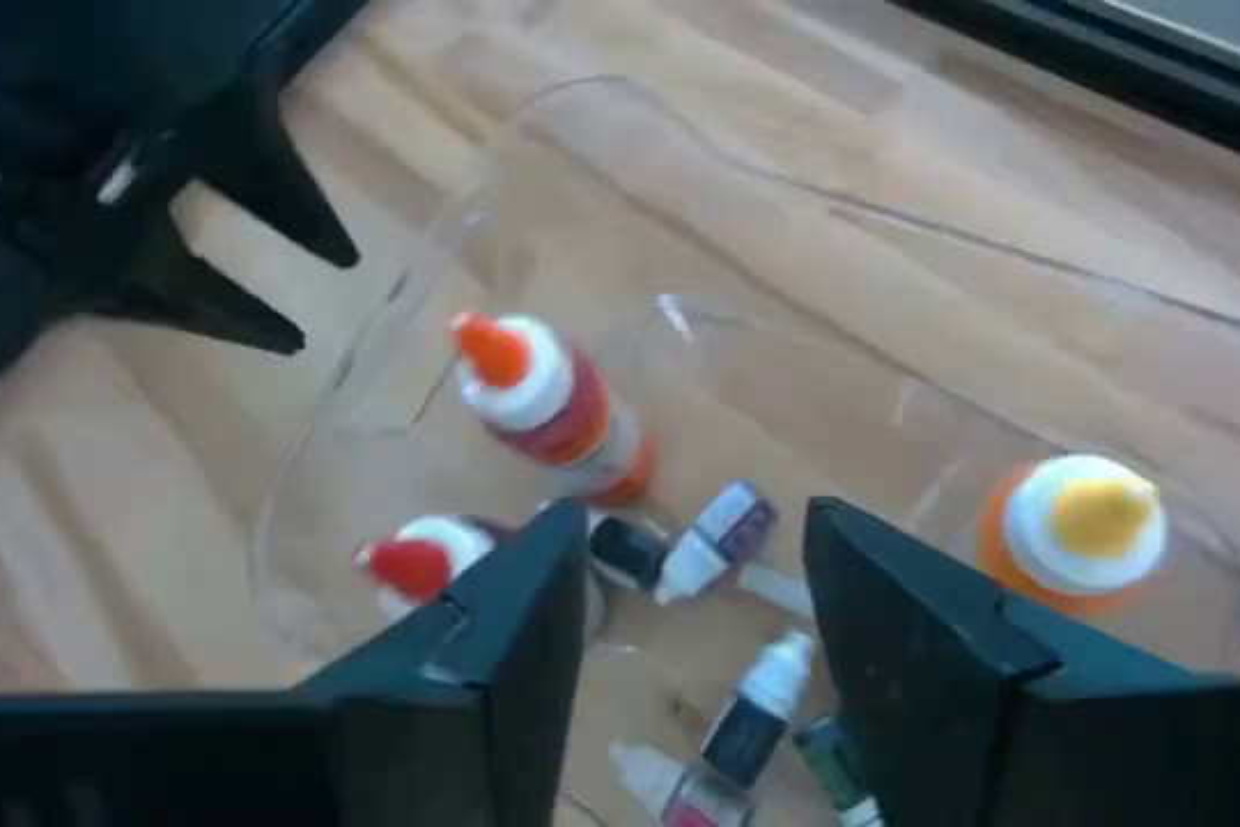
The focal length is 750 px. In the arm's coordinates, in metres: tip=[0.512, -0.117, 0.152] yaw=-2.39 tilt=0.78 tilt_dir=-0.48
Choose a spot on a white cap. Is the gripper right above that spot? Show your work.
White cap: at (775, 681)
Going straight down, the gripper lands at: (822, 630)
Error right in the picture ~ -0.014 m
Error up in the picture ~ -0.017 m
Picture right, in the arm's axes = (cos(yaw), sin(yaw)) = (cos(-2.39), sin(-2.39)) = (-0.731, -0.683)
Picture up, in the arm's axes = (-sin(yaw), cos(yaw)) = (0.683, -0.731)
Move = error right * picture right + error up * picture up = -0.014 * (-0.731, -0.683) + (-0.017) * (0.683, -0.731) = (-0.001, 0.022) m
New position = tip + move = (0.512, -0.117) + (-0.001, 0.022) = (0.511, -0.095) m
Distance to move = sqrt((-0.001)**2 + 0.022**2) = 0.022 m
Lined up (within 0.02 m)? 0.022 >= 0.02, so no
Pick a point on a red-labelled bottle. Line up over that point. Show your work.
Red-labelled bottle: at (536, 391)
Going straight down, the gripper lands at: (822, 630)
Error right in the picture ~ -0.057 m
Error up in the picture ~ 0.052 m
Picture right, in the arm's axes = (cos(yaw), sin(yaw)) = (cos(-2.39), sin(-2.39)) = (-0.731, -0.683)
Picture up, in the arm's axes = (-sin(yaw), cos(yaw)) = (0.683, -0.731)
Move = error right * picture right + error up * picture up = -0.057 * (-0.731, -0.683) + 0.052 * (0.683, -0.731) = (0.077, 0.001) m
New position = tip + move = (0.512, -0.117) + (0.077, 0.001) = (0.589, -0.116) m
Distance to move = sqrt(0.077**2 + 0.001**2) = 0.077 m
Lined up to begin with (within 0.02 m)? 0.077 >= 0.02, so no
